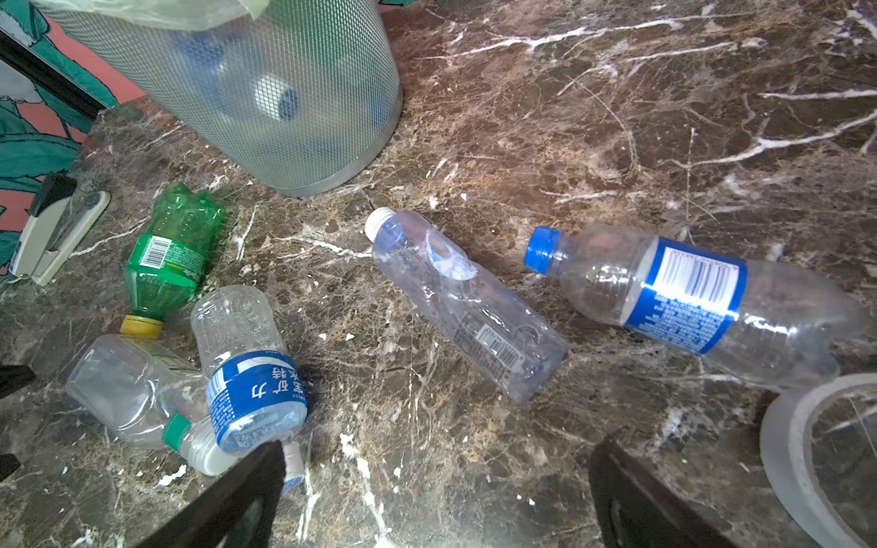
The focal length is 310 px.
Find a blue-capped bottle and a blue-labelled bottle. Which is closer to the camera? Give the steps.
Blue-capped bottle: pixel (756, 314), depth ≈ 15.1 cm
Blue-labelled bottle: pixel (494, 328), depth ≈ 19.0 cm
Depths: 15.1 < 19.0
Answer: blue-capped bottle
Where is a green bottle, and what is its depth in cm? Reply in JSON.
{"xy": [171, 252], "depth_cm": 32.0}
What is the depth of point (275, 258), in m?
0.34
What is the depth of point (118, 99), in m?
0.64
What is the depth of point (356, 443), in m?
0.24
